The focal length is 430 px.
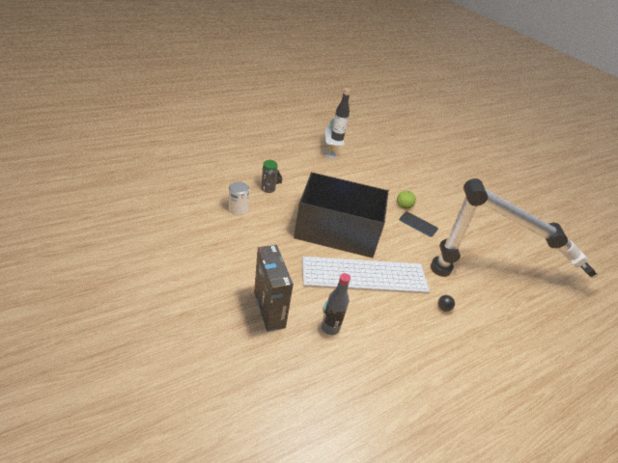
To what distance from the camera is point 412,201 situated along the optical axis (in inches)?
68.97

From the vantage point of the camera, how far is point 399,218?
5.686 feet

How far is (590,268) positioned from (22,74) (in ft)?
8.917

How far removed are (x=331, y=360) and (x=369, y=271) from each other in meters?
0.373

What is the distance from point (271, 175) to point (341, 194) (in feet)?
0.942

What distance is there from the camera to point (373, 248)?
1519 millimetres

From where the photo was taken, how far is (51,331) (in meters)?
1.168

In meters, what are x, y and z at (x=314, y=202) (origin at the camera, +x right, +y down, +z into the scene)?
(0.021, -0.117, 1.688)

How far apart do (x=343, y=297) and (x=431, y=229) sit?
688 millimetres

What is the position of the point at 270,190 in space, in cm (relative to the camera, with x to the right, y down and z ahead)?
(-15.6, -16.7, 173.6)

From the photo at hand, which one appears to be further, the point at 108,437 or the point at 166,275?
the point at 166,275

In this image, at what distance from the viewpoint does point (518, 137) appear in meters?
2.445

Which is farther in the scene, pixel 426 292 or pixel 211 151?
pixel 211 151

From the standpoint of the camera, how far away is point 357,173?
1.949m

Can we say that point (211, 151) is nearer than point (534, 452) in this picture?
No

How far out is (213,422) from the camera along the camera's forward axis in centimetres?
104.8

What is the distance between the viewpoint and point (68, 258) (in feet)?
4.470
